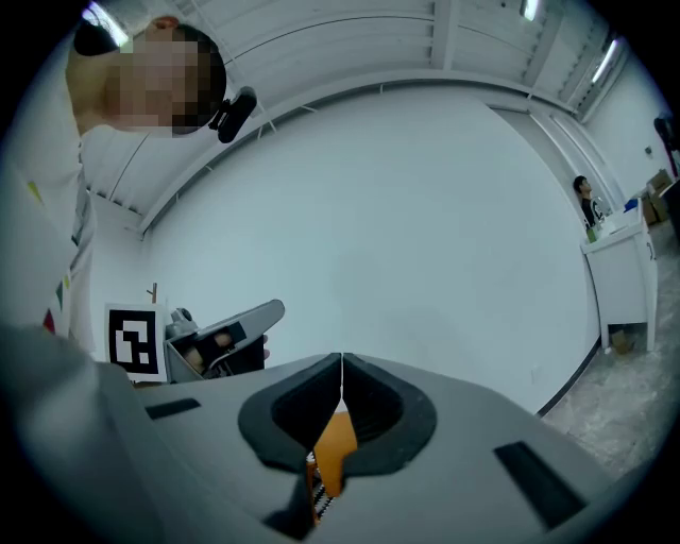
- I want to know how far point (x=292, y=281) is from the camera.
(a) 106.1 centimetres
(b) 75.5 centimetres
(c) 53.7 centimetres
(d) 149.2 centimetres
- b
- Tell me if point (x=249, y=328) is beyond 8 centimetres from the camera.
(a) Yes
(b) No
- a
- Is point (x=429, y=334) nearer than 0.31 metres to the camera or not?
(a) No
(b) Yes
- a
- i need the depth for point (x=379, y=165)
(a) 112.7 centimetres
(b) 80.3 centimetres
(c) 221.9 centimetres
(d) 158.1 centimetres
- b
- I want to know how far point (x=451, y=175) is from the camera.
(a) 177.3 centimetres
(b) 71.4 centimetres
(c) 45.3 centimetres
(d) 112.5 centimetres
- b
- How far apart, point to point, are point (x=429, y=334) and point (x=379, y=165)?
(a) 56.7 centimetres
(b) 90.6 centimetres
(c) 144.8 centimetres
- b
